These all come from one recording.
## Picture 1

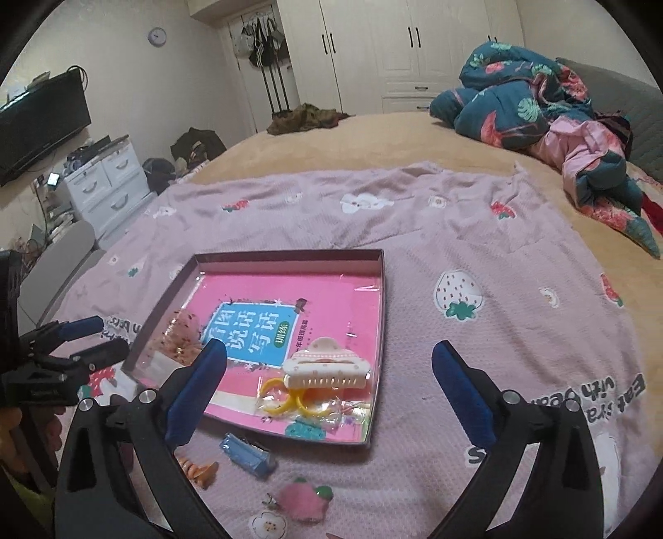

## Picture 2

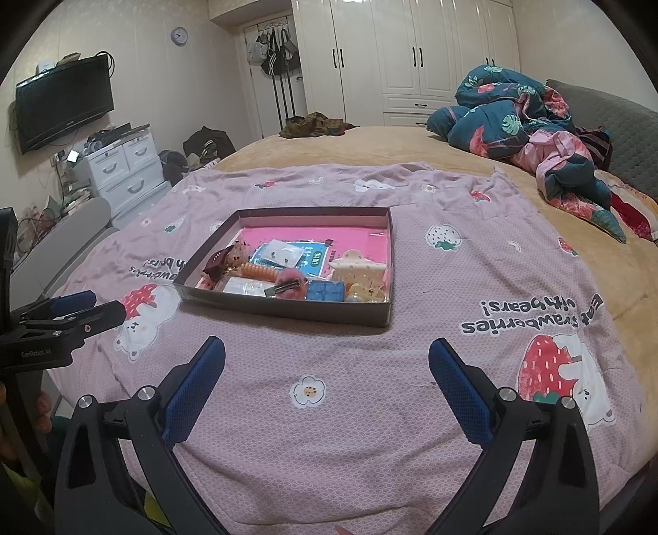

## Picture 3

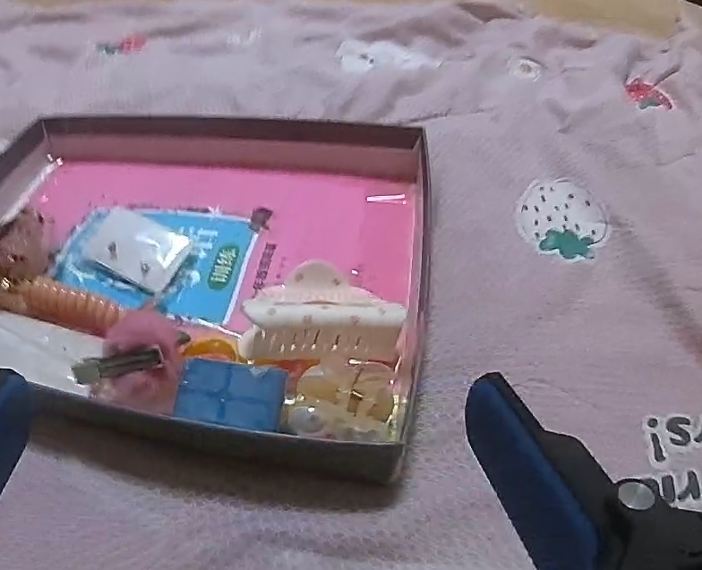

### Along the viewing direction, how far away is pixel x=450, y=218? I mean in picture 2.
417 mm

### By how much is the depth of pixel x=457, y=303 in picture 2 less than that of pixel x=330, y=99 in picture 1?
1788 mm

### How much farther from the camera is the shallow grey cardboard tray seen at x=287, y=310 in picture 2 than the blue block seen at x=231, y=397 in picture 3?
75 mm

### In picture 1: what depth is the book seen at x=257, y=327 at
294 mm

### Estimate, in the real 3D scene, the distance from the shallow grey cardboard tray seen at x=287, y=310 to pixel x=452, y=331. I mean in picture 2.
190 mm

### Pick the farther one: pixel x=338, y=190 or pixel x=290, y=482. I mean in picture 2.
Pixel x=338, y=190

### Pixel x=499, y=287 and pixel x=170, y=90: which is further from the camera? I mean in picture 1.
Pixel x=170, y=90

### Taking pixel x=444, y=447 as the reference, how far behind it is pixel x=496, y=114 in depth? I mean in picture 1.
491 mm

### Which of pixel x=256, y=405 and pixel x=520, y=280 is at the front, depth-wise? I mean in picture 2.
Pixel x=256, y=405

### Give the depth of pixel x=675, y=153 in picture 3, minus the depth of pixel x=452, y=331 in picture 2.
126 mm

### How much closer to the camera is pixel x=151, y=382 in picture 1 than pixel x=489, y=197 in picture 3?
119 mm

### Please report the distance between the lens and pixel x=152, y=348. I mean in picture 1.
255 mm

